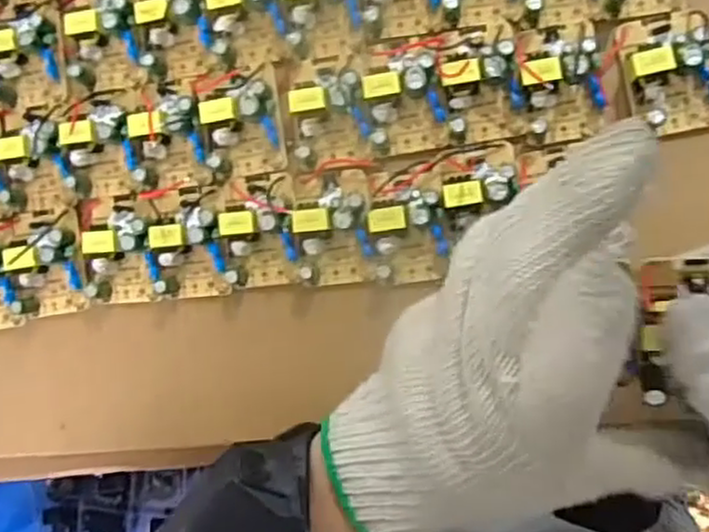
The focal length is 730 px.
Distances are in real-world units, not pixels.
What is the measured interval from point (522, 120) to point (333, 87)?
0.086m

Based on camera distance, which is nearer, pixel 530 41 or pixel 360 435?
pixel 360 435

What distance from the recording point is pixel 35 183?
354 millimetres

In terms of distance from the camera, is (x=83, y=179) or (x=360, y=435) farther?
(x=83, y=179)

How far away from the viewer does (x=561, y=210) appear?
19.3cm

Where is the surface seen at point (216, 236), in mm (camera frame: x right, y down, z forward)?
(-64, -14, 336)

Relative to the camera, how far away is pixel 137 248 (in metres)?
0.338

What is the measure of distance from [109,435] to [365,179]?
7.11 inches

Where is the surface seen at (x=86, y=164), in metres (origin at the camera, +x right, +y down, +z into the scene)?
(-0.131, -0.050, 0.349)

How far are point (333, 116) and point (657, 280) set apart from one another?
0.162 meters

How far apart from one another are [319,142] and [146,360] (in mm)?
135

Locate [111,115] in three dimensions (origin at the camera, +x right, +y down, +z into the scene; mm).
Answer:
(-115, -71, 337)

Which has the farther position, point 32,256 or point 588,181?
point 32,256

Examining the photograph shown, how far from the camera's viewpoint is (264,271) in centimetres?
34.3

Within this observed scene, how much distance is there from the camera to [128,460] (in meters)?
0.369

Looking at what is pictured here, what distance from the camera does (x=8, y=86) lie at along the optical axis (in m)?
0.353

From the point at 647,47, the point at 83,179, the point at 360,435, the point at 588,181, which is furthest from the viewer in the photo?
the point at 83,179

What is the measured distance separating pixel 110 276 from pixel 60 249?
0.086ft

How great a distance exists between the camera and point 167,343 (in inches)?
13.81

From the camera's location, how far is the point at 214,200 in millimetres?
342

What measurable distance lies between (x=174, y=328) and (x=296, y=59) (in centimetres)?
14.1

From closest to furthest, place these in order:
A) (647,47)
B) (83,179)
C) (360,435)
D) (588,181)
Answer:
1. (588,181)
2. (360,435)
3. (647,47)
4. (83,179)

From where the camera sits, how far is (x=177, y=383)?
35.3 cm
